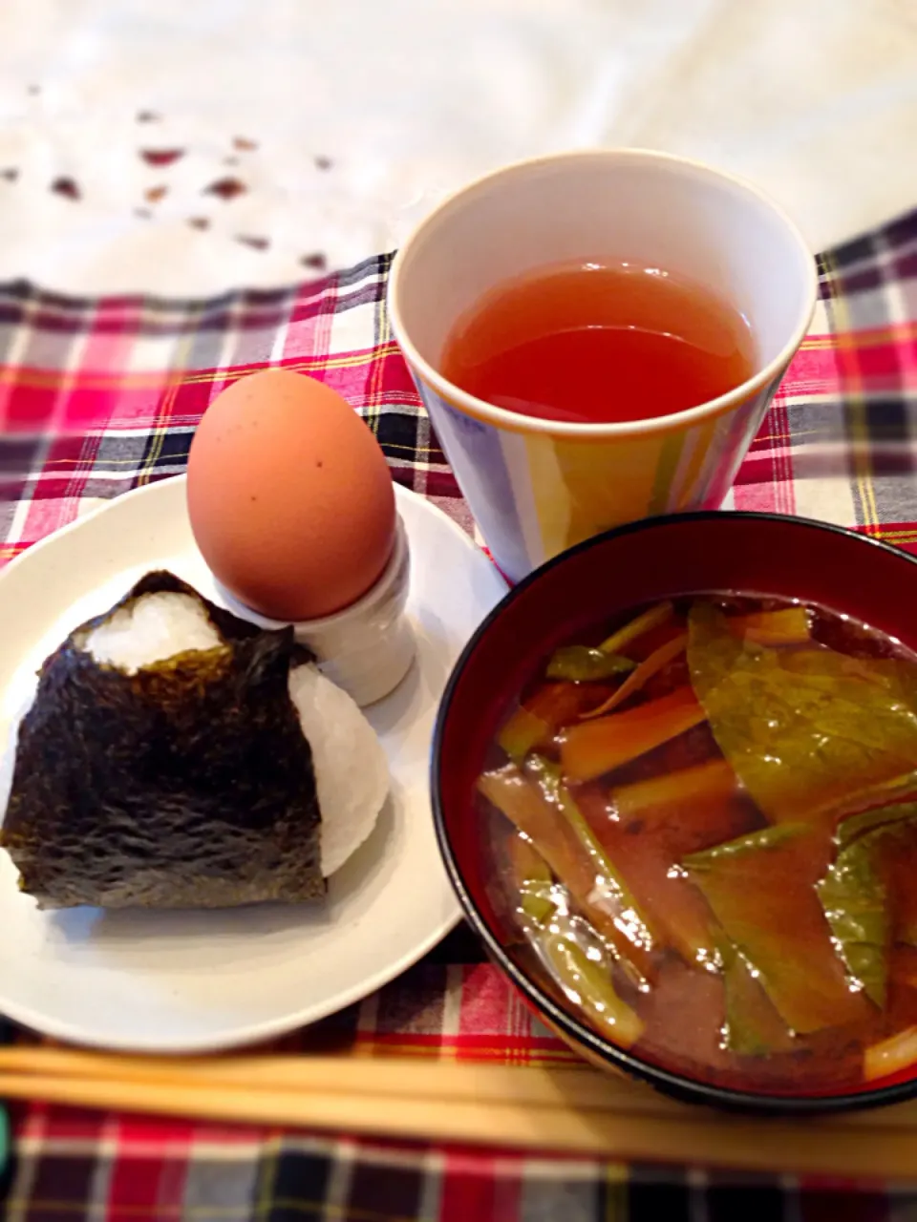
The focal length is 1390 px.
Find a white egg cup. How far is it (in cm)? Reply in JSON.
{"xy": [358, 631], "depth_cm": 29.8}
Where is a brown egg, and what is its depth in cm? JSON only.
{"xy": [288, 496], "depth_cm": 27.7}
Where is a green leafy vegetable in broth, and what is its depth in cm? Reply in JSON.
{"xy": [571, 862], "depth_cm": 26.8}
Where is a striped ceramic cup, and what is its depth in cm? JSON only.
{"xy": [568, 226], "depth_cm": 31.1}
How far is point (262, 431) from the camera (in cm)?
27.9
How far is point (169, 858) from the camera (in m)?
0.278
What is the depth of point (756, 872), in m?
0.261
